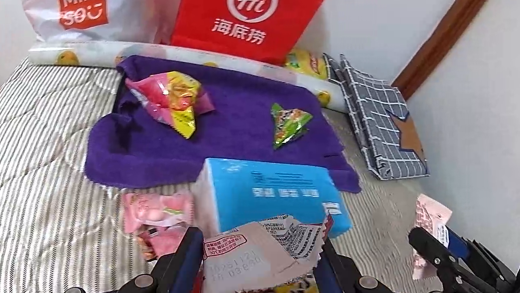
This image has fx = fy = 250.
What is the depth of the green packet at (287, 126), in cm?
36.8
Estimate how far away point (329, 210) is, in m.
0.260
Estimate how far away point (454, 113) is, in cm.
53.9
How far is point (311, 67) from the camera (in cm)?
54.4
